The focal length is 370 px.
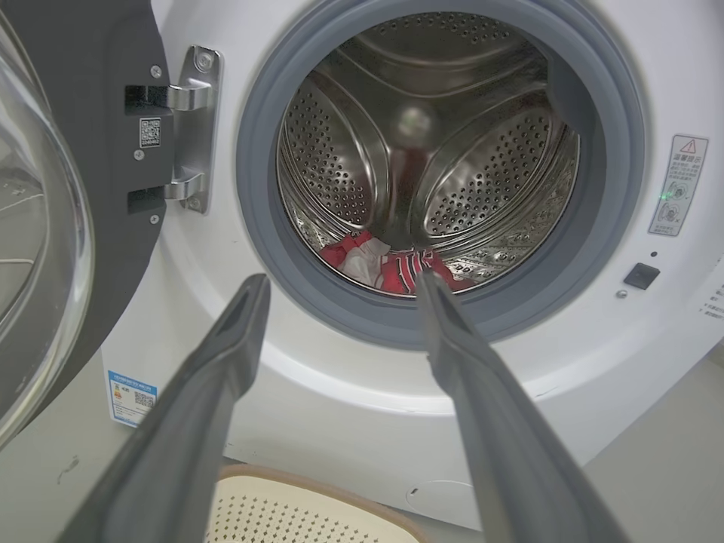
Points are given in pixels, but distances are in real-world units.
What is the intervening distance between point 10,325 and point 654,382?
21.30 inches

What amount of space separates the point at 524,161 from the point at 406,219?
241mm

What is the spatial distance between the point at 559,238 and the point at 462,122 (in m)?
0.365

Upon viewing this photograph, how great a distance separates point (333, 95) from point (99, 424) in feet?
2.117

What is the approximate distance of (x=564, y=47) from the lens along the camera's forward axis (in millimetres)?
255

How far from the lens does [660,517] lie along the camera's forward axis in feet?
2.351

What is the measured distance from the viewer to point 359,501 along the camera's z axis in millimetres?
434

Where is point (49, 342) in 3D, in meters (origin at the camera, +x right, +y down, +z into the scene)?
(-0.162, 0.037, 0.186)

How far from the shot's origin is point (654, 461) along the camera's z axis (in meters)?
0.836

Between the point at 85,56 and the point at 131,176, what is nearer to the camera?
the point at 85,56

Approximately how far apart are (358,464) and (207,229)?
14.46 inches

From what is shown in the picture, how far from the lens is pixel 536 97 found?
62.5 centimetres

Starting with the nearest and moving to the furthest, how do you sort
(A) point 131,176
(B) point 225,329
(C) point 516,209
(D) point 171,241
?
(B) point 225,329 < (A) point 131,176 < (D) point 171,241 < (C) point 516,209

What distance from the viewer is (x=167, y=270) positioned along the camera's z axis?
1.224 ft

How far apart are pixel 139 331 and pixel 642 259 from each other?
520mm

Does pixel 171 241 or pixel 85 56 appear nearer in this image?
pixel 85 56

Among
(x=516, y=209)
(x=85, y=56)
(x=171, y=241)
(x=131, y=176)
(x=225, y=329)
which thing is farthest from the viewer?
(x=516, y=209)

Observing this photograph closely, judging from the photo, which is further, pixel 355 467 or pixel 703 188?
pixel 355 467

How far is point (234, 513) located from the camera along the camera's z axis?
1.481ft

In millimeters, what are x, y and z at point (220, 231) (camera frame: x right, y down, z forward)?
(-141, -40, 366)

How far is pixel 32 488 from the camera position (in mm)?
463

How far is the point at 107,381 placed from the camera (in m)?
0.485

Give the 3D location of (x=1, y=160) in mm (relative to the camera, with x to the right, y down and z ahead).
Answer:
(-189, -58, 183)
